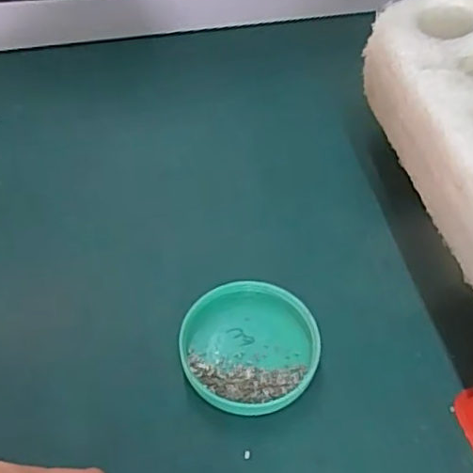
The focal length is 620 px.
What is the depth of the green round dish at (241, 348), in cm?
30.4
